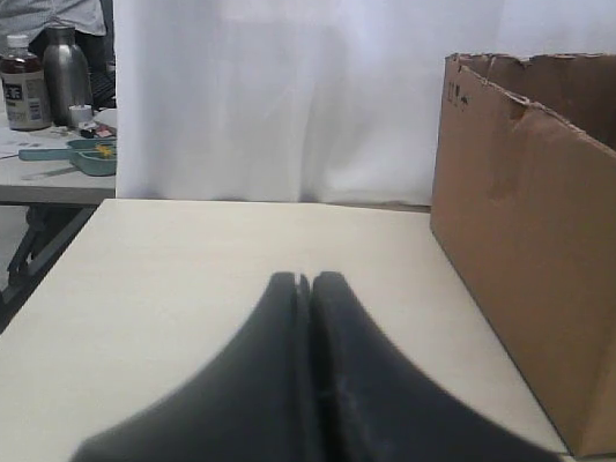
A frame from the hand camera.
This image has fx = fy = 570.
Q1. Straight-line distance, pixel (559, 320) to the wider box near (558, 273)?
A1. Around 1.2 in

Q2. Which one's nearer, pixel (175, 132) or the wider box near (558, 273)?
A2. The wider box near (558, 273)

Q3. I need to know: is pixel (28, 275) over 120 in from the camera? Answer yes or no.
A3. No

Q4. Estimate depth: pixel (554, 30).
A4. Around 23.7 in

